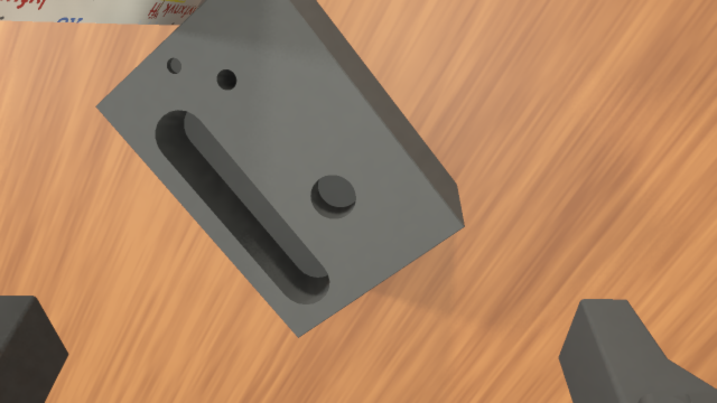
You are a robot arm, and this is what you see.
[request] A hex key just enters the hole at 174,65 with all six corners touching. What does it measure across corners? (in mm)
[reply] ~6 millimeters
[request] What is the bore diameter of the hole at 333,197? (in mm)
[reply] ~17 millimeters
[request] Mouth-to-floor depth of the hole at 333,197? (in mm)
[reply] ~15 millimeters
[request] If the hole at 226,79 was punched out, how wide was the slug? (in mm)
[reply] ~8 millimeters
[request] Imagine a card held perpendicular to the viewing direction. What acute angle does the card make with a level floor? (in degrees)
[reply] ~19 degrees
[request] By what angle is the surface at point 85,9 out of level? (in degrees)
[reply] ~90 degrees
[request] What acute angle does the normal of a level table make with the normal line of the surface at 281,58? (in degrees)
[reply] ~0 degrees
